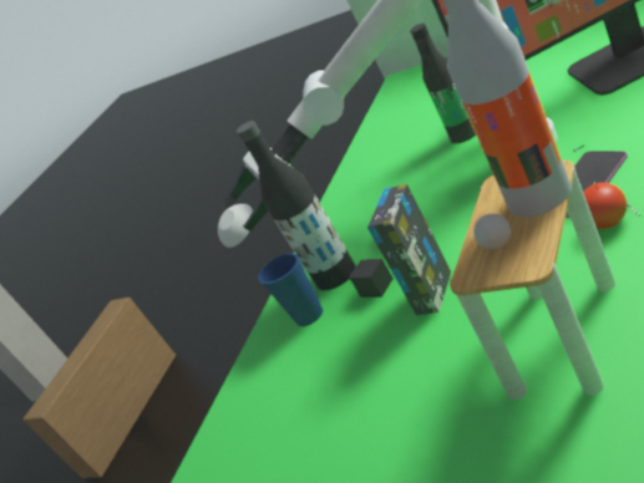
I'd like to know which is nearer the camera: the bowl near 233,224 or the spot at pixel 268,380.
the spot at pixel 268,380
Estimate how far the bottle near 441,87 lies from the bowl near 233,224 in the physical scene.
1.5 ft
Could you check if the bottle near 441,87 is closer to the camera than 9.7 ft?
yes
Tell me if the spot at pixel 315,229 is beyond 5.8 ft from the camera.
no
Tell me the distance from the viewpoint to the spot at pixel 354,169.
5.3 ft
